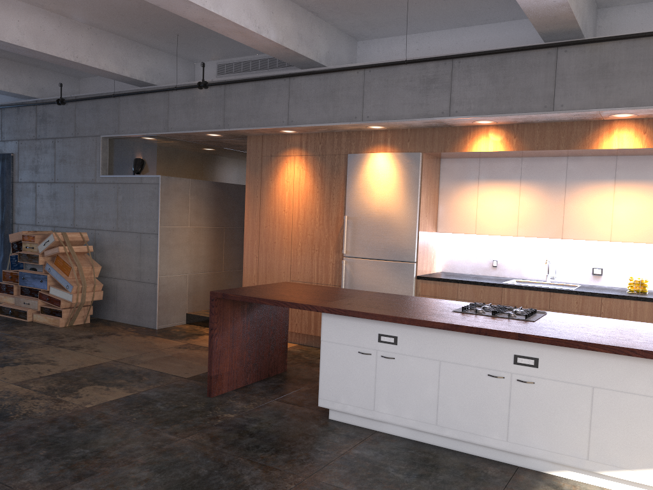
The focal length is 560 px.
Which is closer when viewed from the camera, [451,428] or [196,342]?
[451,428]

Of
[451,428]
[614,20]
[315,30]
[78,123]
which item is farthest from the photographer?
[78,123]

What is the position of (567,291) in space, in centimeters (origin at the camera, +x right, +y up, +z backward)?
(218, -35, -565)

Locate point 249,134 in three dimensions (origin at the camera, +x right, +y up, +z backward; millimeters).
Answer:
(-1352, 1627, -7509)

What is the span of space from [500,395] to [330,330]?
1.43m

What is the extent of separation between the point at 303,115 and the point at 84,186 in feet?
13.4

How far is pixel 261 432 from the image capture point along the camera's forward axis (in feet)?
14.2

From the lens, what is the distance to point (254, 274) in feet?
25.1

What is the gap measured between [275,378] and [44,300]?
13.7 ft

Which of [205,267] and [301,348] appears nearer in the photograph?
[301,348]

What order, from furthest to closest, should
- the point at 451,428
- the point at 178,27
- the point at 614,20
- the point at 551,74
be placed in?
the point at 178,27
the point at 614,20
the point at 551,74
the point at 451,428

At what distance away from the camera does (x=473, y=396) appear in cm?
400

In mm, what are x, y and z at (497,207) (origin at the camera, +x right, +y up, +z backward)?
(1693, 574, -6526)

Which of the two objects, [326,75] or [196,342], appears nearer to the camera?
[326,75]

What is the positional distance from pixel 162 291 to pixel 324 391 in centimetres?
417

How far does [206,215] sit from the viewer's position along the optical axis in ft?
28.2

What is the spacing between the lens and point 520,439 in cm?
385

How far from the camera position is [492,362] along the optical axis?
3.92m

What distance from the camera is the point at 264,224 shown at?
24.7 feet

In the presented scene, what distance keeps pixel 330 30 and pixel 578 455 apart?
5.37 meters

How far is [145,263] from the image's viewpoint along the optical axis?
7.98m

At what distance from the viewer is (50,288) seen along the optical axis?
25.9 ft

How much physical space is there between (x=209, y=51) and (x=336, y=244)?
11.6 ft
